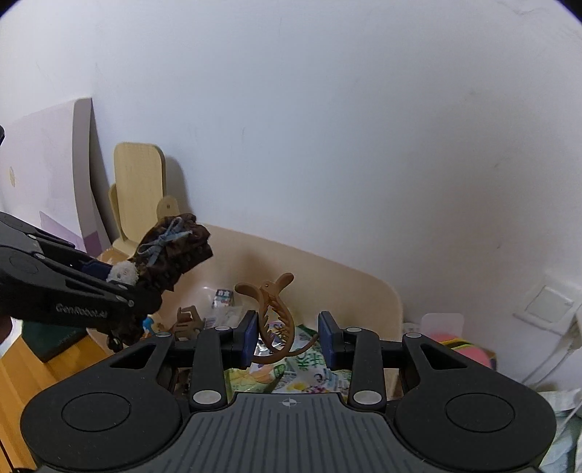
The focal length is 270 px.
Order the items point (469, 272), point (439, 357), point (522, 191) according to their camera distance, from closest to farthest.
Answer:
point (439, 357) < point (522, 191) < point (469, 272)

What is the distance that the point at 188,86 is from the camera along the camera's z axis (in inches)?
11.77

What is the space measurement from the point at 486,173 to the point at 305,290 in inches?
9.53

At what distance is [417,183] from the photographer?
253 millimetres

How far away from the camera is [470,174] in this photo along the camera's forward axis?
0.221 m

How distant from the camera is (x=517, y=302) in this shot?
25.4cm

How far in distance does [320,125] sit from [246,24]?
158 mm

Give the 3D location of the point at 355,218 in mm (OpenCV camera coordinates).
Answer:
(69, -38, 306)

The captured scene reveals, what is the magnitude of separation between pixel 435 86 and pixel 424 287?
0.233 meters

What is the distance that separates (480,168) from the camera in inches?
8.36

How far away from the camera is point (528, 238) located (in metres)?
0.215

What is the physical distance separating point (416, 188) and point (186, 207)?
337 mm

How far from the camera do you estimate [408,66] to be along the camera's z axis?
0.638 feet

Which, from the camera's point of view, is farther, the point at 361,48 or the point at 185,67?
the point at 185,67

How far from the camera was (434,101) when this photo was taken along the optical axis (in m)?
0.202

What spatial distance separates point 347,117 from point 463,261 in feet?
0.672

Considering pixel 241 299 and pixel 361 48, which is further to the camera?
pixel 241 299

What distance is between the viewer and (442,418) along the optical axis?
1.74 inches

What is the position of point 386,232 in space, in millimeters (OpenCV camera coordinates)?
(104, -23, 298)

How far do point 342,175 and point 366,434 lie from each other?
27.2 cm

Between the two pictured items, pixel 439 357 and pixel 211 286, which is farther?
pixel 211 286

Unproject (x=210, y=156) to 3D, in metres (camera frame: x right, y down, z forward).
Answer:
(-0.117, -0.131, 0.343)

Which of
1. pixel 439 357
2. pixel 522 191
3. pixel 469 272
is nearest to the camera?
pixel 439 357
